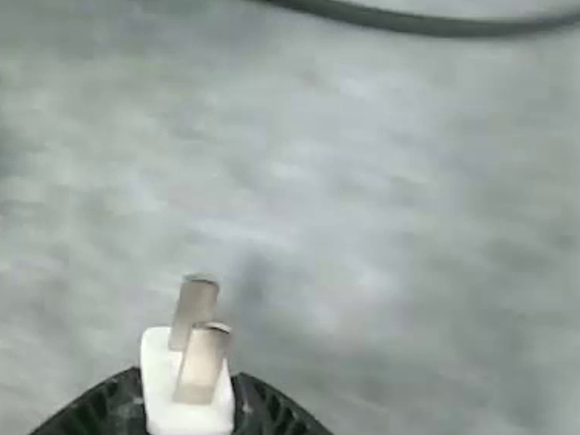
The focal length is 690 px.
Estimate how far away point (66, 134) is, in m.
0.126
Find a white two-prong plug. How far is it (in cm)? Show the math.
Location: (188, 391)
Edge pixels: (145, 403), (233, 409)
Size in pixels = √((233 − 145)² + (409 − 403)²) = 88 px
True size ≈ 1.5 cm
Distance = focal length × true size ÷ size in pixels = 690 × 1.5 ÷ 88 = 11.8 cm
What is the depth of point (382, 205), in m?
0.138
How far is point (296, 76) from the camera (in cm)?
12.7
